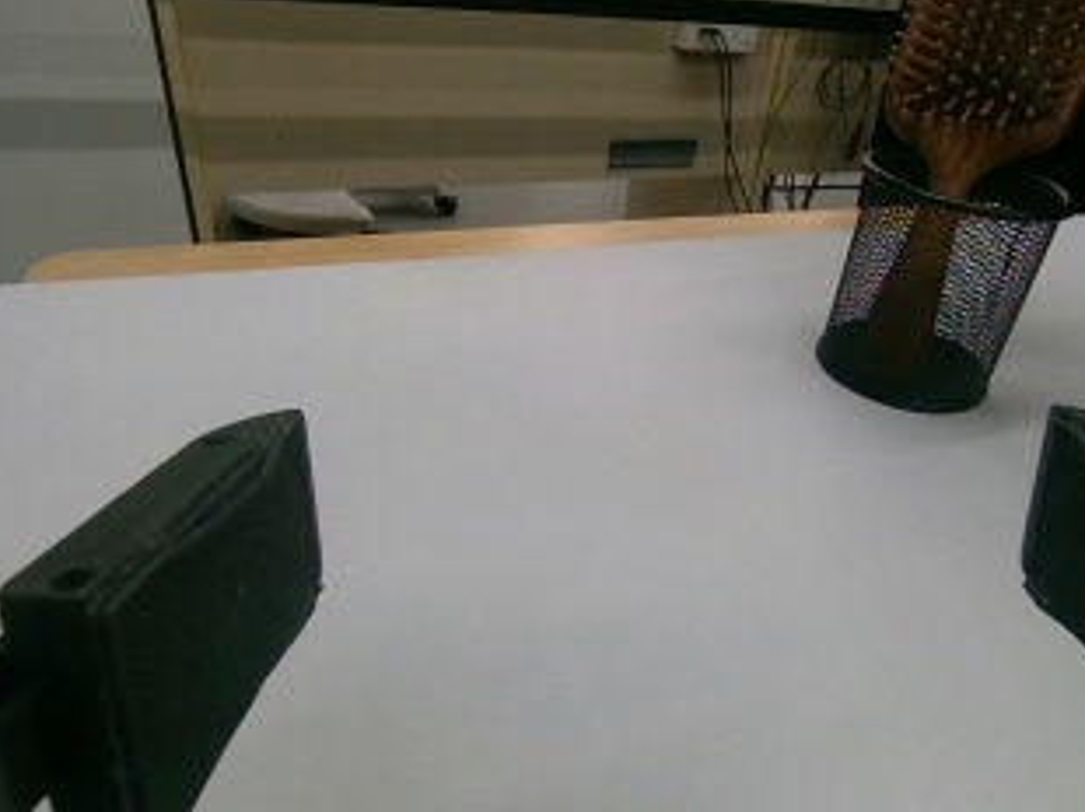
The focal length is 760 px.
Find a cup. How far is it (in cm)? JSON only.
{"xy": [925, 376], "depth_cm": 34.0}
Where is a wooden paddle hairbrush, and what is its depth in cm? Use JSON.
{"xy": [999, 47], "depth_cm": 31.8}
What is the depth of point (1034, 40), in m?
0.31
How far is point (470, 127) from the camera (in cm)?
145.2
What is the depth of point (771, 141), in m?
1.69
